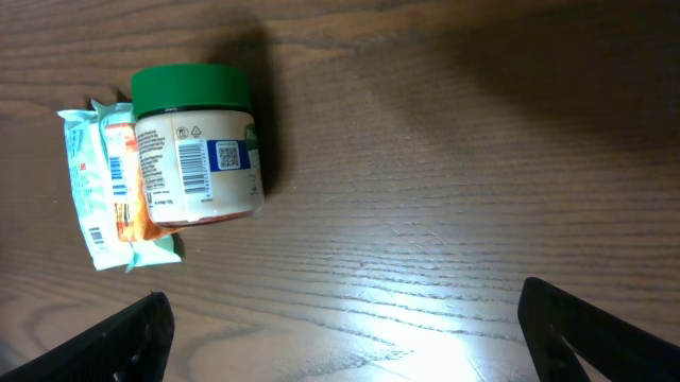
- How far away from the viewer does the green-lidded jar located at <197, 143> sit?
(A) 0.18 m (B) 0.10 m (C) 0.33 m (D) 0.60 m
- (A) 0.18 m
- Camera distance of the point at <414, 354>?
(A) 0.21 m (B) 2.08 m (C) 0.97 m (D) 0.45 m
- (A) 0.21 m
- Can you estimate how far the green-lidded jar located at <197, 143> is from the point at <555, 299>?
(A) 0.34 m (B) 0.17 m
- (B) 0.17 m
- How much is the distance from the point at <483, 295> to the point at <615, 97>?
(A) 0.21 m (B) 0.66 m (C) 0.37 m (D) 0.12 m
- (D) 0.12 m
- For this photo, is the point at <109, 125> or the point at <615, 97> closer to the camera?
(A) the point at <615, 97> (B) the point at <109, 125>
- (A) the point at <615, 97>
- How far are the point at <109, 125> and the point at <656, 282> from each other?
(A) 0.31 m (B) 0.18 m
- (A) 0.31 m
